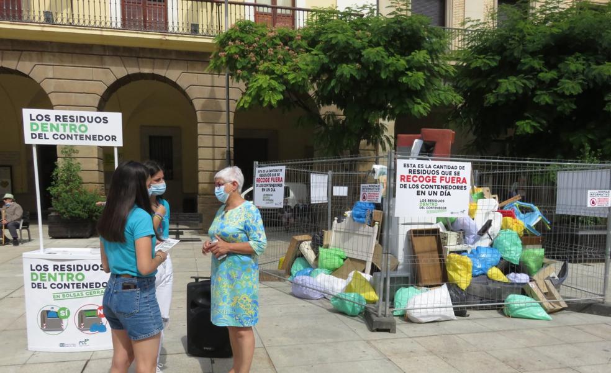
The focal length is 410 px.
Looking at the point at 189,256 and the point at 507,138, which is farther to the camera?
the point at 507,138

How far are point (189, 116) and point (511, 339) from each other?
53.0 ft

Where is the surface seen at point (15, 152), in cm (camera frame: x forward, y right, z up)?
(1694, -1205, 139)

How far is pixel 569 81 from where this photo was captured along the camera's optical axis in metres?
9.95

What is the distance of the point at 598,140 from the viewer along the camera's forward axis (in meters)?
10.3

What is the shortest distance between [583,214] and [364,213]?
2950 mm

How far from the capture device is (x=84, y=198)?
11445mm

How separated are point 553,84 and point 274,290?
363 inches

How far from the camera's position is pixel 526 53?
35.4 ft

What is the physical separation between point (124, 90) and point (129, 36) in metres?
5.10

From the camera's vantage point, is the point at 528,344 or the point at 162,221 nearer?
the point at 162,221

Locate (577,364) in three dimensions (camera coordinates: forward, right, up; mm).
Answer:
(3961, 2636, -1723)

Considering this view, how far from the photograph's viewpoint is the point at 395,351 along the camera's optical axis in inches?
162

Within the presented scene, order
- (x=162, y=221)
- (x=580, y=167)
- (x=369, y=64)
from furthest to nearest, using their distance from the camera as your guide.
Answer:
(x=369, y=64) → (x=580, y=167) → (x=162, y=221)

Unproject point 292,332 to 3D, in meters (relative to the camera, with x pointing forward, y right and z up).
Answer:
(4.61, -0.14, -1.65)

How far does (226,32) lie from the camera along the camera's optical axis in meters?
10.3

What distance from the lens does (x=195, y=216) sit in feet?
39.0

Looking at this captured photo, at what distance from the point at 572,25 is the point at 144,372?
40.1ft

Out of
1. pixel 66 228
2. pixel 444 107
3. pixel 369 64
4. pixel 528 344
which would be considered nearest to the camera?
pixel 528 344

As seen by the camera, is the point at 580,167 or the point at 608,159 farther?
the point at 608,159

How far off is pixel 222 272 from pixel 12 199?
1051 cm

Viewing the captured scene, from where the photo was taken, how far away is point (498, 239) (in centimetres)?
595

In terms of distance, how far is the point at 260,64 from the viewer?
10117 mm
